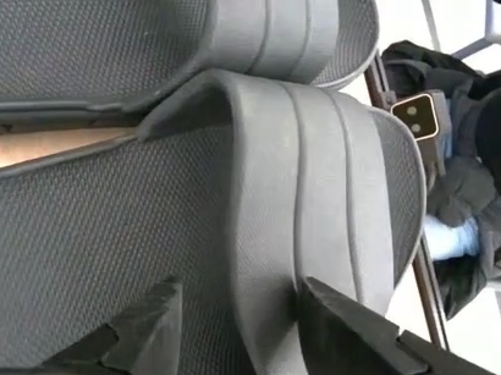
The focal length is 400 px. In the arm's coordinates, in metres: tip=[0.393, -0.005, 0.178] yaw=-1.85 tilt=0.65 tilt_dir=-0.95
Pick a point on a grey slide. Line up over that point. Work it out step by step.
Grey slide: pixel (257, 194)
Spot straight below the gripper: (239, 292)
Offset right in the image ≈ 0.003 m
Offset up in the image ≈ 0.027 m
Image right, in the arm's axes = (cos(yaw), sin(yaw)) = (cos(-1.85), sin(-1.85)) = (-0.276, -0.961)
Image up, in the arm's axes = (-sin(yaw), cos(yaw)) = (0.961, -0.276)
Move = offset right × image right + offset up × image up = 0.003 × (-0.276, -0.961) + 0.027 × (0.961, -0.276) = (0.025, -0.010) m
New position = tip + move = (0.393, -0.005) + (0.025, -0.010) = (0.418, -0.015) m
Distance to move = √(0.025² + (-0.010)²) = 0.027 m
Lined up to begin with (within 0.02 m)? 0.027 ≥ 0.02, so no
